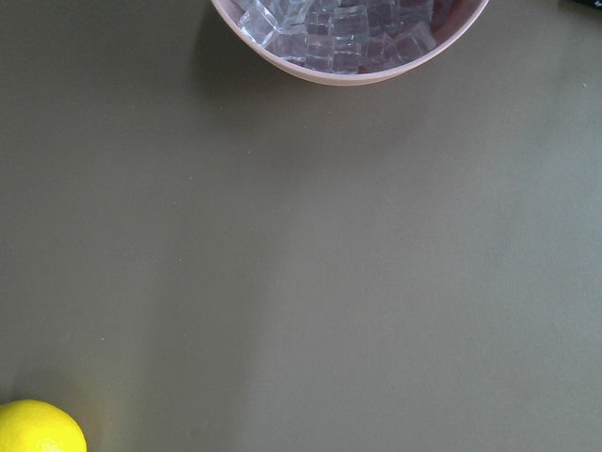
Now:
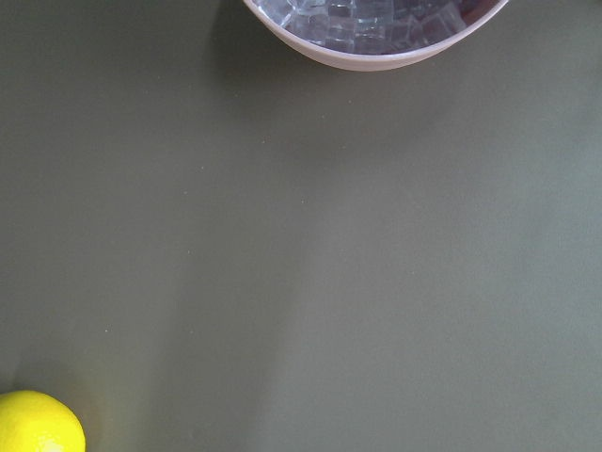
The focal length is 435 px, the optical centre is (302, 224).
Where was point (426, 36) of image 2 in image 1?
[400, 52]
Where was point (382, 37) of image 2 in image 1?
[359, 54]
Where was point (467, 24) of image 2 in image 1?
[437, 40]
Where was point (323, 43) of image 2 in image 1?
[303, 60]
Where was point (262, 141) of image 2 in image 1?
[248, 152]
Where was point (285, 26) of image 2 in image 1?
[267, 46]
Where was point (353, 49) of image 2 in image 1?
[331, 65]
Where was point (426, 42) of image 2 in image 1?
[400, 58]
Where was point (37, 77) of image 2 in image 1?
[24, 94]
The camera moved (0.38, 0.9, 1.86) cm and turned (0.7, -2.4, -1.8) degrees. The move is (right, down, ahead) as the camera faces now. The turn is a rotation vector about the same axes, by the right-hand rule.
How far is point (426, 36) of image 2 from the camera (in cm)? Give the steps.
Match in image 1: (400, 52)
Lens distortion: small
With the camera's turn undone = (400, 52) rotated by (-0.7, 2.4, 1.8) degrees = (424, 60)
Parallax in y = 60 - 36 = 24 px
Pixels from centre = 60 - 224 = -164 px
Depth = (focal length × move down - pixels from centre × move ahead) / parallax = (435 × 0.9 - (-164) × 1.86) / 24 = (391.5 - (-305.04)) / 24 = 696.54 / 24 = 29.0 cm
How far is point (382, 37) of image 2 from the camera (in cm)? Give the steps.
Match in image 1: (359, 54)
Lens distortion: small
With the camera's turn undone = (359, 54) rotated by (-0.7, 2.4, 1.8) degrees = (383, 61)
Parallax in y = 61 - 37 = 24 px
Pixels from centre = 61 - 224 = -163 px
Depth = (focal length × move down - pixels from centre × move ahead) / parallax = (435 × 0.9 - (-163) × 1.86) / 24 = (391.5 - (-303.18)) / 24 = 694.68 / 24 = 28.9 cm
